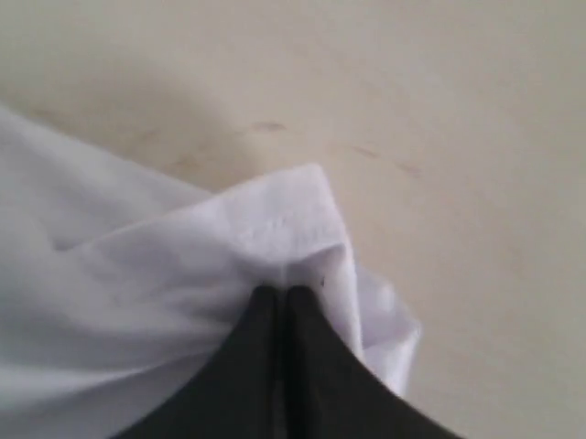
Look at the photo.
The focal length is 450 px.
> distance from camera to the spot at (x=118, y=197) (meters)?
0.116 meters
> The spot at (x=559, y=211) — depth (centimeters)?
15.8 centimeters
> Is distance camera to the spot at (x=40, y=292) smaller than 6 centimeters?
No
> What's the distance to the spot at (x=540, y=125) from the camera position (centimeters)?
16.3 centimeters
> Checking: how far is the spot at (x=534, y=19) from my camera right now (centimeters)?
17.0 centimeters
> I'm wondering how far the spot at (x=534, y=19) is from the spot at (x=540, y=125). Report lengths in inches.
1.6 inches
